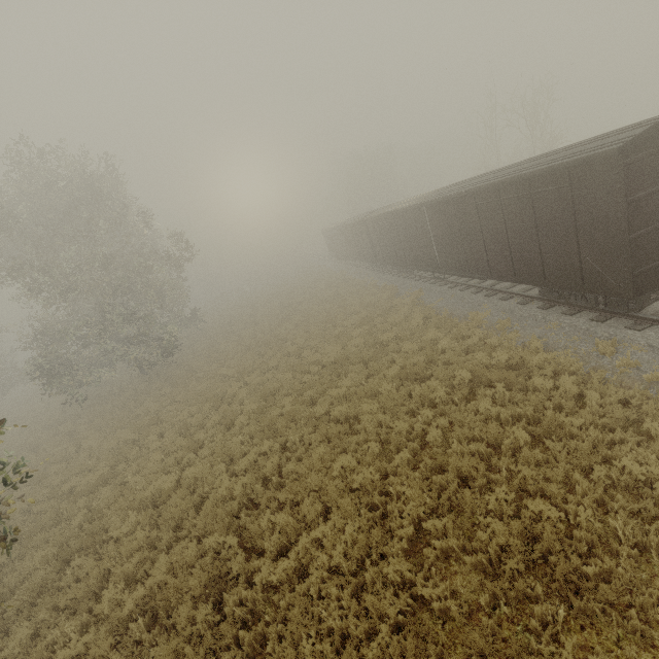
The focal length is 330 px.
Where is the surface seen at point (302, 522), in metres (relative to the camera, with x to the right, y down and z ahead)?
(-0.63, 4.46, 7.61)

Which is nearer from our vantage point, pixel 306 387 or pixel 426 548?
pixel 426 548

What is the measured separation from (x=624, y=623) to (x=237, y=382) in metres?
14.9

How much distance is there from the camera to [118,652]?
661 centimetres

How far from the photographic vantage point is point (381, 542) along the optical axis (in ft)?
20.9

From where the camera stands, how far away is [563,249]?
31.5 ft

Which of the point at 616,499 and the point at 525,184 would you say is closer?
the point at 616,499

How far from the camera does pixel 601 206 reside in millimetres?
8078

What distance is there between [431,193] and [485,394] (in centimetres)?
1136

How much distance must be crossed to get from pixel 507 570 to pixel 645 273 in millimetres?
7838

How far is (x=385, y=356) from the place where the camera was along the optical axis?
1376cm

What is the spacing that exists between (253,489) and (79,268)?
1793 centimetres

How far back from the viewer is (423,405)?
10.2 m

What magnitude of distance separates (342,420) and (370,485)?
321 centimetres

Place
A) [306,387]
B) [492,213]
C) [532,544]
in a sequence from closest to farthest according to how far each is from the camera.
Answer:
1. [532,544]
2. [492,213]
3. [306,387]

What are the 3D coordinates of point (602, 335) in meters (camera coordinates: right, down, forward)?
(7.84, 0.16, 9.45)

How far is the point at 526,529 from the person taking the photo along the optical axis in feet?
19.5

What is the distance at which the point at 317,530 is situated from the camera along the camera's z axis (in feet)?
22.7

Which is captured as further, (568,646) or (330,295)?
(330,295)

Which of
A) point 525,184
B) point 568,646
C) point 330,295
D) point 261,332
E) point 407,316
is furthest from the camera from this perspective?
point 330,295

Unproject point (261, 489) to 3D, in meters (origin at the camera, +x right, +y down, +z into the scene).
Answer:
(-1.84, 4.29, 8.84)

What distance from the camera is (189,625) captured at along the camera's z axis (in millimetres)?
6203

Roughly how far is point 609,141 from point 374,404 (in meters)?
9.26
